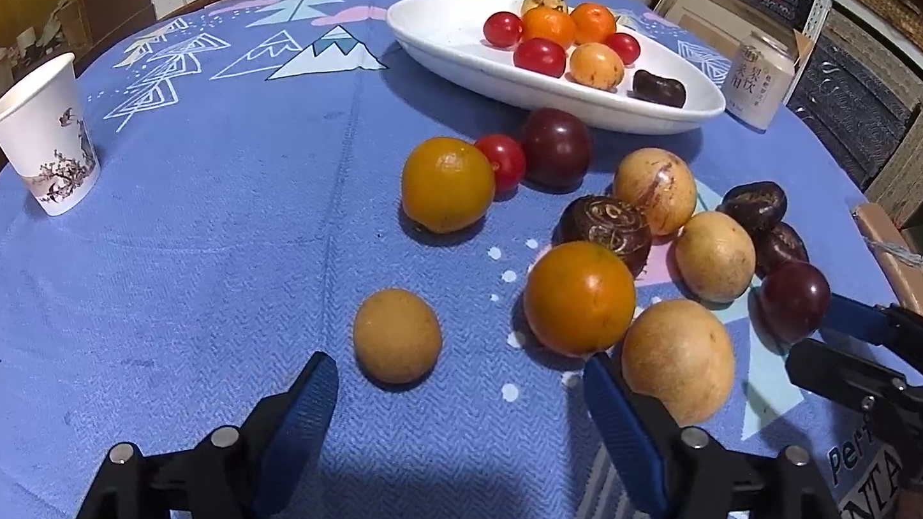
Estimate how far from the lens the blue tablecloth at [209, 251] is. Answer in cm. Roughly 14.4 centimeters from the viewpoint.
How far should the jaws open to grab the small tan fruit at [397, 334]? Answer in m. I'd estimate 0.027 meters.
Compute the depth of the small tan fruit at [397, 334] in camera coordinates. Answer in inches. Roughly 4.2 inches.
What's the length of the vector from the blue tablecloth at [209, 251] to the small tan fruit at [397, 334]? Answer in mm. I get 100 millimeters.
